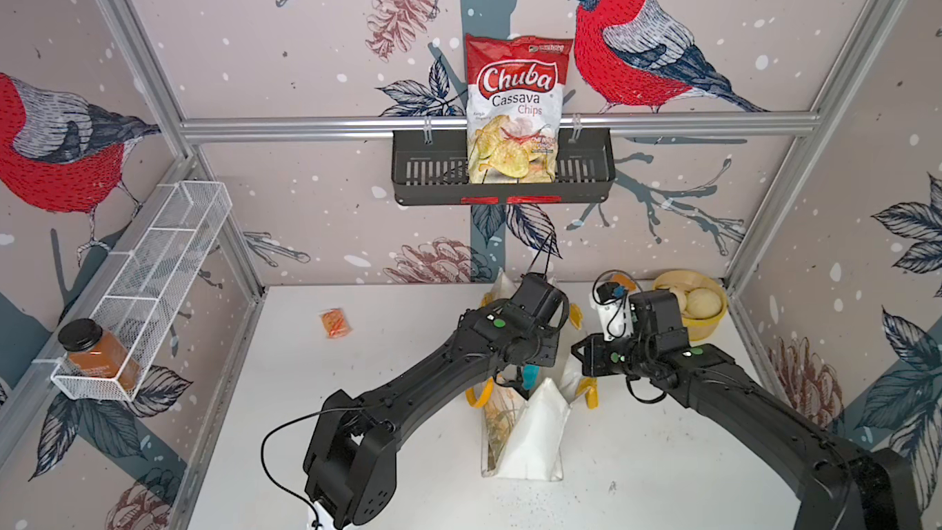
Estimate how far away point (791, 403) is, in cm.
106.5
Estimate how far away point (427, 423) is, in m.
0.586
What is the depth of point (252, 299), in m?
1.274
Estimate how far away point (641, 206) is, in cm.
114.7
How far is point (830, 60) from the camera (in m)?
0.889
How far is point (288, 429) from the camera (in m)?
0.515
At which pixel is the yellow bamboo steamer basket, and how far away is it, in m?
(703, 301), 1.114 m
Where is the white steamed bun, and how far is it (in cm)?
(699, 302), 111.3 cm
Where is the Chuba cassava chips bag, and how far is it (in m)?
(513, 82), 0.865 m
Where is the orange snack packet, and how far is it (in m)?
(336, 325), 1.132 m
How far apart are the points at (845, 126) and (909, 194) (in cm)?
24.3
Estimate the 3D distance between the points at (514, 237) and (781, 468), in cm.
80.8
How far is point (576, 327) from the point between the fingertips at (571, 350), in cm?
4.2
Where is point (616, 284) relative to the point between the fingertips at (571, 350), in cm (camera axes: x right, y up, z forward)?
5.3, 10.8, -8.8
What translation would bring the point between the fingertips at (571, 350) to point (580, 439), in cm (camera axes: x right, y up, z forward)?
3.6, -17.7, 8.5
